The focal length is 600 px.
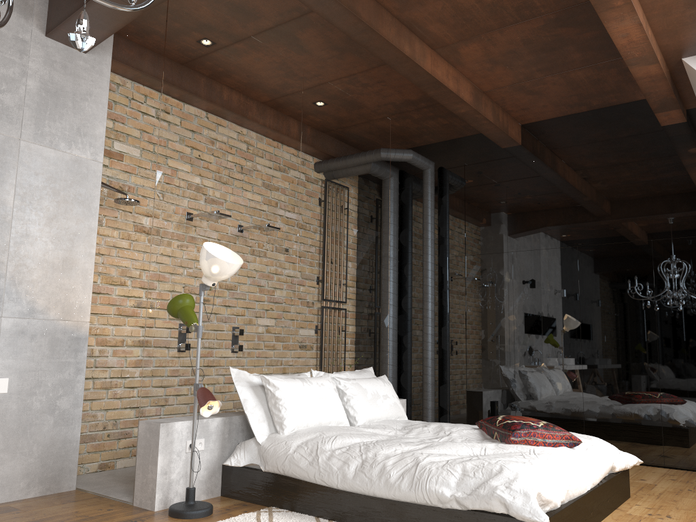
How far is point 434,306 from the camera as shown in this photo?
21.6ft

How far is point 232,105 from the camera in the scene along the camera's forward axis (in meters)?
4.50

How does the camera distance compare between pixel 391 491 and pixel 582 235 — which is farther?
pixel 582 235

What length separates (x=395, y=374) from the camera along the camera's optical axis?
674cm

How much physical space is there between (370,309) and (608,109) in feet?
9.98

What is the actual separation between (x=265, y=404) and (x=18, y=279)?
1744mm

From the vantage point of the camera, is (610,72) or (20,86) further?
(610,72)

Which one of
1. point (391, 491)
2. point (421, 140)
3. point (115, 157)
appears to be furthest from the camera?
point (421, 140)

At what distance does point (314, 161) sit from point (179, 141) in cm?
145

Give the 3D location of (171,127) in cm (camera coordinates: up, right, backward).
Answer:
(89, -118, -403)

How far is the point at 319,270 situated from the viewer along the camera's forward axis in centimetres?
520

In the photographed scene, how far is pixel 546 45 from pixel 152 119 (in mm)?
3312

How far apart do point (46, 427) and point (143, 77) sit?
2.83 meters

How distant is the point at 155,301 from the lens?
383 cm

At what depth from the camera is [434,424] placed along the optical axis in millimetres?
4376

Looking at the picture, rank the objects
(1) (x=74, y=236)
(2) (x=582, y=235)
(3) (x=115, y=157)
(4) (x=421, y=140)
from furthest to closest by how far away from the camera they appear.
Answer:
(4) (x=421, y=140)
(2) (x=582, y=235)
(3) (x=115, y=157)
(1) (x=74, y=236)

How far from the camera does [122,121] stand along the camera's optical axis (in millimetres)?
4937

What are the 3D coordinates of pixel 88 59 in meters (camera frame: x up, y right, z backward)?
(1.43, -1.84, -4.27)

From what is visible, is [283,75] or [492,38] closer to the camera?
[492,38]

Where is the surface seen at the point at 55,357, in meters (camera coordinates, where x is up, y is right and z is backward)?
(-0.63, -1.91, -3.93)

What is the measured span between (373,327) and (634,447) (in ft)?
8.42

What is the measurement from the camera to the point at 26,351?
149 inches

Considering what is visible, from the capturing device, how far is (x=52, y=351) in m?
3.91
